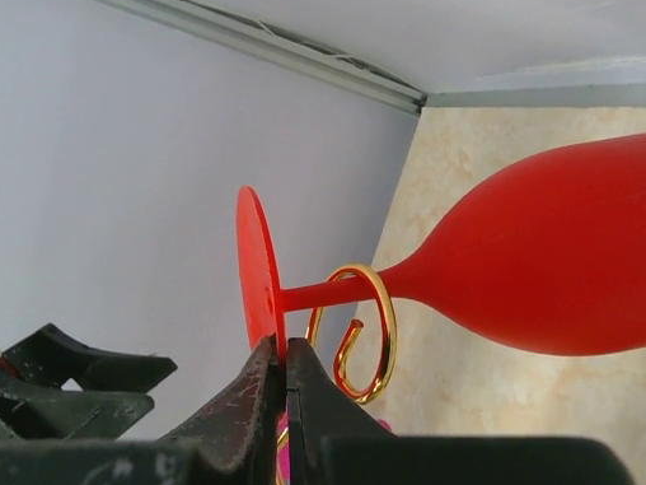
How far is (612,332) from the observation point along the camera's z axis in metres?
0.156

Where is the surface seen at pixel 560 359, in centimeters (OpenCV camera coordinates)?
(19.6, 9.7, 41.3)

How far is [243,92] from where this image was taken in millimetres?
684

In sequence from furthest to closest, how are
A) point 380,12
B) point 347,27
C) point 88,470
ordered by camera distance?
point 347,27 → point 380,12 → point 88,470

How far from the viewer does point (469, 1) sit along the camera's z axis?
1.343ft

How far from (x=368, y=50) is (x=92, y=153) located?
37.6 cm

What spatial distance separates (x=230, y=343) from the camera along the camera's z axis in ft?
2.531

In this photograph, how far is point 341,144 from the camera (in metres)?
0.749

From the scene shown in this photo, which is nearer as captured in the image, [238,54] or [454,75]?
[454,75]

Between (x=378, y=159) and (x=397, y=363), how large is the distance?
1.037ft

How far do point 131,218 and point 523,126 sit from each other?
499 millimetres

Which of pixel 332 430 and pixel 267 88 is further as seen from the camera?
pixel 267 88

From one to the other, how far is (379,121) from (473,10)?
33.8 centimetres

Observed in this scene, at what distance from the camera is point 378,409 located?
0.636 meters

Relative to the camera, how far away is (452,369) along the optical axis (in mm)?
529

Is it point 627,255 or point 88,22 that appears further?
point 88,22

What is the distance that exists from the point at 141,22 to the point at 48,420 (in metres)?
0.495

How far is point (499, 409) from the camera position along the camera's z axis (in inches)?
18.04

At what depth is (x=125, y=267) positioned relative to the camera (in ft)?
2.261

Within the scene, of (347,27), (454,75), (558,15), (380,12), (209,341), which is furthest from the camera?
(209,341)

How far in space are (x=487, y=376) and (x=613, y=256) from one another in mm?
362

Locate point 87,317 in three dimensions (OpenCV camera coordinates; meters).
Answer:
(-0.336, 0.107, 0.688)

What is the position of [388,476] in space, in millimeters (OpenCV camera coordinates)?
(4, 15, 32)
